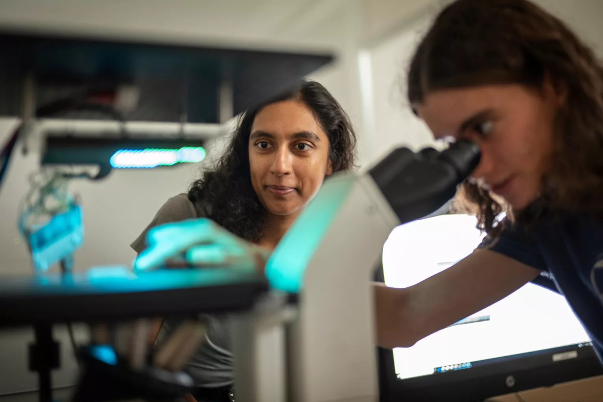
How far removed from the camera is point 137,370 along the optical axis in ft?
1.33

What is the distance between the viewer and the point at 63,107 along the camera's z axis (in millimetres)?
552

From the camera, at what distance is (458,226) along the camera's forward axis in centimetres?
97

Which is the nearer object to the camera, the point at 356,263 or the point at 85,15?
the point at 356,263

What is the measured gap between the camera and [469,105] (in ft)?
2.05

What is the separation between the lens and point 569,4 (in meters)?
1.84

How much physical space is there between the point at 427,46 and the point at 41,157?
54 cm

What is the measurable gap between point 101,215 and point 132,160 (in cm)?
84

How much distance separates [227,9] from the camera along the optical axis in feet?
6.59

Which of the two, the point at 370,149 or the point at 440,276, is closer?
the point at 440,276

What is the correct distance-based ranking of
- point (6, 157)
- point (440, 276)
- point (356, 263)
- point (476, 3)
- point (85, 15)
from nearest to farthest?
point (356, 263), point (6, 157), point (476, 3), point (440, 276), point (85, 15)

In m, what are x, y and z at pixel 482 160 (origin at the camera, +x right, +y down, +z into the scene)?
(0.26, -0.06, 0.66)

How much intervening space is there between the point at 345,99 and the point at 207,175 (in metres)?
1.15

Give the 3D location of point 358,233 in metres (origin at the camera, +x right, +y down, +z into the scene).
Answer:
(0.06, 0.03, 0.47)

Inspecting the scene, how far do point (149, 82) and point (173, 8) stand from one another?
1590 mm

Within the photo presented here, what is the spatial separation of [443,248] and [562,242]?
0.72 ft

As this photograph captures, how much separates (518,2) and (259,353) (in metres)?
0.63

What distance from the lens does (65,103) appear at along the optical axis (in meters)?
0.55

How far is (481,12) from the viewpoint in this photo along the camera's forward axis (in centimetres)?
67

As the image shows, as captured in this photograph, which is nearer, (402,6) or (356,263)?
(356,263)

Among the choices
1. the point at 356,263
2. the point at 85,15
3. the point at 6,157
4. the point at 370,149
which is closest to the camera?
the point at 356,263

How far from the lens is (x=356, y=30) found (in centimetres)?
227

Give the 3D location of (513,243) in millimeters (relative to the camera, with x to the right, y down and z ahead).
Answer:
(386, 77, 849)
